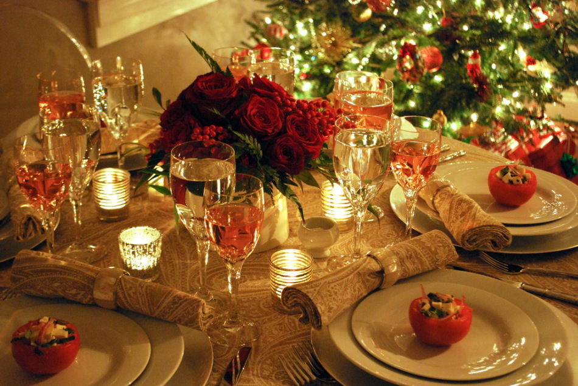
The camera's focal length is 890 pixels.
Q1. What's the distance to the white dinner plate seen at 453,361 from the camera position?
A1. Estimated at 37.7 inches.

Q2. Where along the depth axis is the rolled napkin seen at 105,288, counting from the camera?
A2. Roughly 40.7 inches from the viewpoint.

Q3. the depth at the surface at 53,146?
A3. Depth: 45.7 inches.

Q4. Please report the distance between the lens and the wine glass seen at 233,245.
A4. The depth is 39.8 inches.

